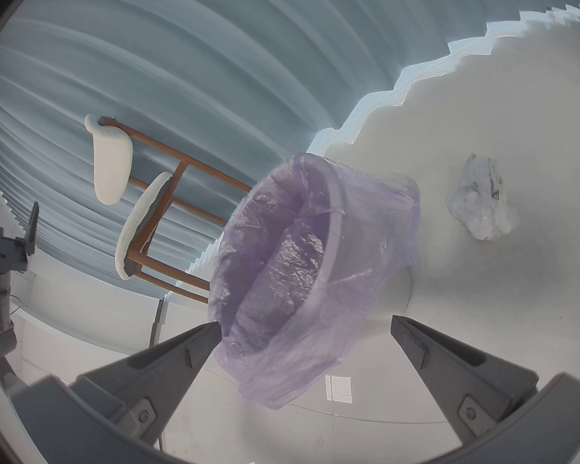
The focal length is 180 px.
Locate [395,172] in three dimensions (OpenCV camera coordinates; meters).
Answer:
(0.237, -0.137, 0.368)

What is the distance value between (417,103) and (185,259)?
67.64 inches

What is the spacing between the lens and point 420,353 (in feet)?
0.190

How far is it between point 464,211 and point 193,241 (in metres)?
1.343

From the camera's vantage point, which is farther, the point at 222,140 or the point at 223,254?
the point at 222,140

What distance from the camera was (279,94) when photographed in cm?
53.4

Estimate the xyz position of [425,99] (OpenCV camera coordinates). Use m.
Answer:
(0.360, -0.363, 0.354)

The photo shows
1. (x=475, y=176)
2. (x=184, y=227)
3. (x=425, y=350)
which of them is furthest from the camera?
(x=184, y=227)

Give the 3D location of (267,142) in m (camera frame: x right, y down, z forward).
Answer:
(-0.084, -0.316, 0.623)

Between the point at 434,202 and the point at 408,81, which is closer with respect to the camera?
the point at 434,202

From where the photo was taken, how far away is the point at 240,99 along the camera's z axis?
19.89 inches

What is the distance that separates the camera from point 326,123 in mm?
572

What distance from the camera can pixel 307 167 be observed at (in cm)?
18.1

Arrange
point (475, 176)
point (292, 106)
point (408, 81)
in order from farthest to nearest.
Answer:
point (292, 106)
point (408, 81)
point (475, 176)

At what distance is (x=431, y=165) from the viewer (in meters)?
0.302

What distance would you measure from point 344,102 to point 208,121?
0.475 meters

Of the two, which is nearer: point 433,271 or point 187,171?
point 433,271

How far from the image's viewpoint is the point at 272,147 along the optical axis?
2.094 ft

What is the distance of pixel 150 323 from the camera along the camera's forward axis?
2978mm

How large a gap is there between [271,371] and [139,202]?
21.83 inches

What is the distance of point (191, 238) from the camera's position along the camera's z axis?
1.148m

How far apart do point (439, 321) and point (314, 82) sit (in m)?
0.650

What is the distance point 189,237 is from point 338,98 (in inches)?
44.39
